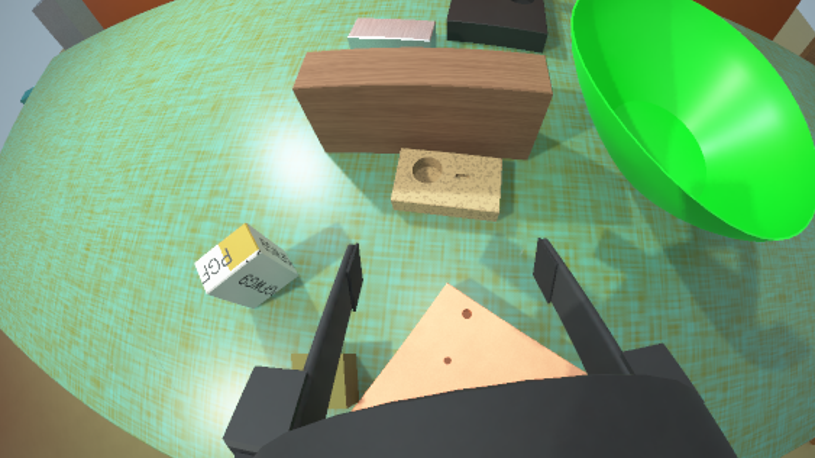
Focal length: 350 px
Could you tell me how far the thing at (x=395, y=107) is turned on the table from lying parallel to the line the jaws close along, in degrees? 6 deg
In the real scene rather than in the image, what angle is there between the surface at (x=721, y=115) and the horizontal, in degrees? 52 deg
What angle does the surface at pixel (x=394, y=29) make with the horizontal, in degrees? 0 deg
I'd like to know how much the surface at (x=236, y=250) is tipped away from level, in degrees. 0 deg
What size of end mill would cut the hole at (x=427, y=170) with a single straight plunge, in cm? 2 cm
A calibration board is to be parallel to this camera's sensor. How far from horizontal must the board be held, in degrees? 21 deg
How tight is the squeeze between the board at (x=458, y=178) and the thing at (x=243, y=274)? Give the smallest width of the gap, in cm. 8 cm
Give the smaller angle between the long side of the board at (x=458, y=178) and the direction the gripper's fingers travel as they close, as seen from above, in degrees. 10 deg
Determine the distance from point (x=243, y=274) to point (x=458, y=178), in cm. 14 cm
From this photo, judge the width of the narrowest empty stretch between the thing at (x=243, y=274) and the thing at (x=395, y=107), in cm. 8 cm
